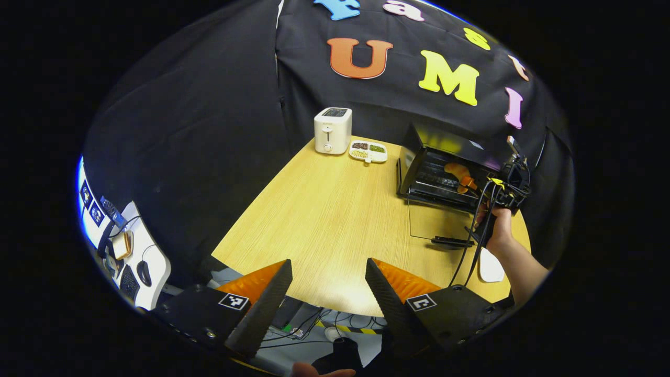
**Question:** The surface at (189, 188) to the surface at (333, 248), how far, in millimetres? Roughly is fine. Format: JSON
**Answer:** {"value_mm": 626}

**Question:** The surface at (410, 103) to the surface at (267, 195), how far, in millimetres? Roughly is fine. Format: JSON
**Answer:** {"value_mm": 789}

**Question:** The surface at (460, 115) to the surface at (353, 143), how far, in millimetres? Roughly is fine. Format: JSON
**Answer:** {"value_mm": 618}

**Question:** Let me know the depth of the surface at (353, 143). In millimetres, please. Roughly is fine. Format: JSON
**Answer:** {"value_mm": 679}

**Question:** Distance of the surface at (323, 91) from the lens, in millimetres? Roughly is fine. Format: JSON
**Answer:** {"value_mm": 711}

